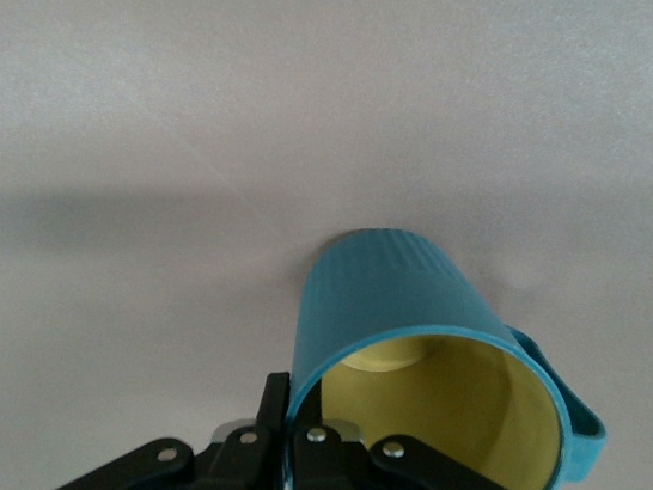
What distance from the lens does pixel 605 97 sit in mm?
196

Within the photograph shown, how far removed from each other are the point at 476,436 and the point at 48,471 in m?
0.239

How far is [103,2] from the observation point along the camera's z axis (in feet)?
0.666

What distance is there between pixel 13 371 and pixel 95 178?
0.120 m

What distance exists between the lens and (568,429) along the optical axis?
0.449 ft

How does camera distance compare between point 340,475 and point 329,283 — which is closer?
point 340,475

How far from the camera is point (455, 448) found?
0.585ft

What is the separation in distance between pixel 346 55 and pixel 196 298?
0.446 ft

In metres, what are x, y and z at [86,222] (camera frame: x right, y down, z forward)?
(-0.119, -0.011, 0.228)

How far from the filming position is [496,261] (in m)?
0.216

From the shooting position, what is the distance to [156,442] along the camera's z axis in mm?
112

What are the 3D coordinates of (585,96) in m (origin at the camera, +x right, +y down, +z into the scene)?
(0.112, -0.064, 0.196)

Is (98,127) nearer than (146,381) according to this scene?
Yes

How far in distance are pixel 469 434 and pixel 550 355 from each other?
73mm

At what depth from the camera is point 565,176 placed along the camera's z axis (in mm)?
205

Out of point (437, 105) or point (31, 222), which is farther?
point (31, 222)

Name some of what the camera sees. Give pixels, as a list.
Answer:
- cup [435, 341]

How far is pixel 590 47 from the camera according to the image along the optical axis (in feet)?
0.629
